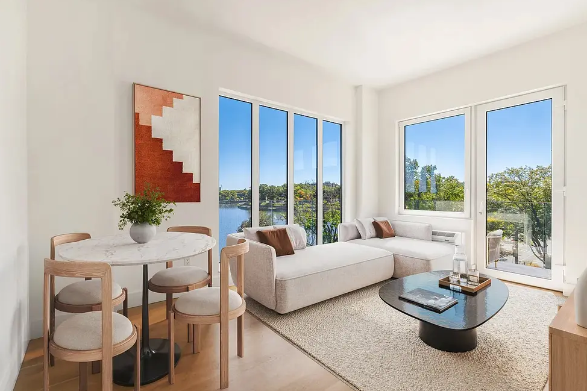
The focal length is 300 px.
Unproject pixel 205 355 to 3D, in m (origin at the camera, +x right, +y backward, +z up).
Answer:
(-0.62, -2.11, -1.11)

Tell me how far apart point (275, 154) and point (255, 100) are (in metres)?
0.76

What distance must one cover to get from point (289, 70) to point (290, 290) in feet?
9.61

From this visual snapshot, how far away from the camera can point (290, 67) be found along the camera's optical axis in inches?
163

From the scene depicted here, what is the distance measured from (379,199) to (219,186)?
290 centimetres

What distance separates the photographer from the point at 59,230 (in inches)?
98.7

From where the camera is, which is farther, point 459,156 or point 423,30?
point 459,156

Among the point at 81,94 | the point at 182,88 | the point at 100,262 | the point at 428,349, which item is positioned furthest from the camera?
the point at 182,88

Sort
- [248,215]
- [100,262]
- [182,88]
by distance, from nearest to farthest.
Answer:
[100,262], [182,88], [248,215]

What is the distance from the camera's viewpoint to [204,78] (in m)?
3.34

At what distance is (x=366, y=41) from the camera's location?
350 cm

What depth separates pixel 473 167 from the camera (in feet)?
13.6

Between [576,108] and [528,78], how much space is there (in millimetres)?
611

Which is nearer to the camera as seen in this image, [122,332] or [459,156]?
[122,332]

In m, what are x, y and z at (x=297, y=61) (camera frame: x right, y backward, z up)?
(0.05, -4.05, 1.79)

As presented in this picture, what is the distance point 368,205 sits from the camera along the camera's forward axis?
5.11 meters

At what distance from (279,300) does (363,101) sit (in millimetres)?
3621

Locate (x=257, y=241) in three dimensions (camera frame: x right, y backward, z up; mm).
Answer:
(-376, -3129, -472)

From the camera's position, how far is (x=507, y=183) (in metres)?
3.83

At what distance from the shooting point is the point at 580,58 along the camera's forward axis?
3210 millimetres

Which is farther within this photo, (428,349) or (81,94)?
(81,94)

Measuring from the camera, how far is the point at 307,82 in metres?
4.37

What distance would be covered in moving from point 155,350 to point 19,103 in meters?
1.96
